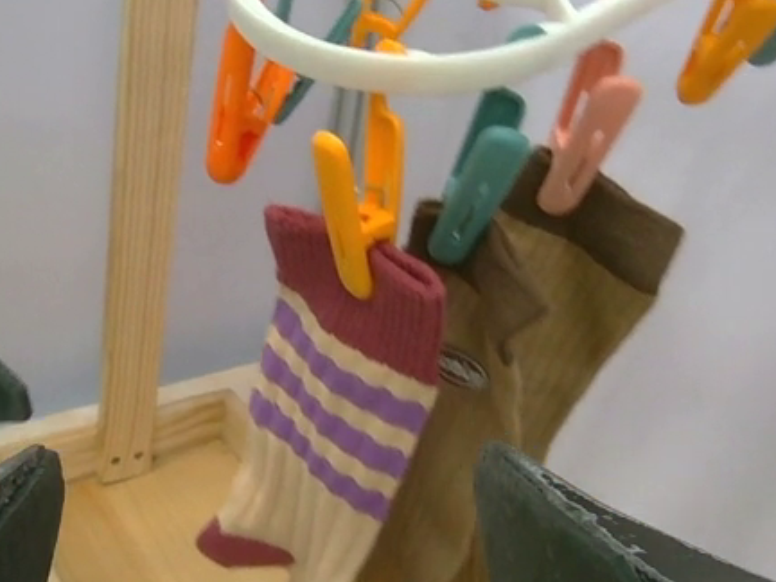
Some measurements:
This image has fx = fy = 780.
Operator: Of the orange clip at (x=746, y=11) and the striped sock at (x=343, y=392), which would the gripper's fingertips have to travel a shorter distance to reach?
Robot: the striped sock
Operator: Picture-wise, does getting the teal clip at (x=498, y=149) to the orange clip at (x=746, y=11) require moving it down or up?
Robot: up
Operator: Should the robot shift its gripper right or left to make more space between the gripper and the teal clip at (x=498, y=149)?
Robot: left
